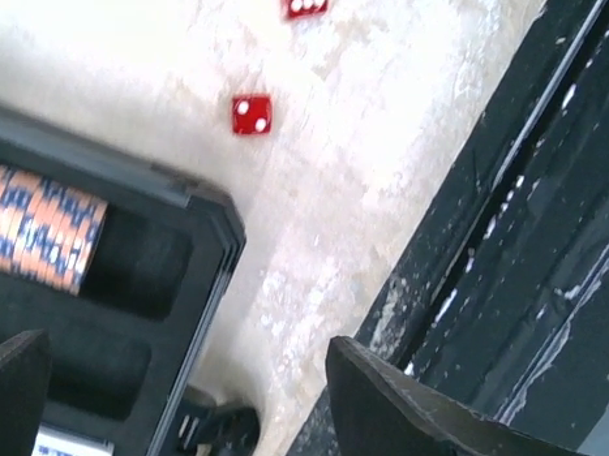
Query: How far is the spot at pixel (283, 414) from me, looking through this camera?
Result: ~31.2 centimeters
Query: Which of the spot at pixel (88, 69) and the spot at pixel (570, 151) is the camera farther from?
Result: The spot at pixel (570, 151)
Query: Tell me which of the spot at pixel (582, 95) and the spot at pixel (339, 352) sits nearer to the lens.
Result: The spot at pixel (339, 352)
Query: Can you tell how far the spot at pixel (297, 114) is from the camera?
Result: ~27.0 centimeters
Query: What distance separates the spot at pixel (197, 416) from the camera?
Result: ~24.9 centimeters
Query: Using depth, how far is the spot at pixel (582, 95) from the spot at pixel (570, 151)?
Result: ~2.6 centimeters
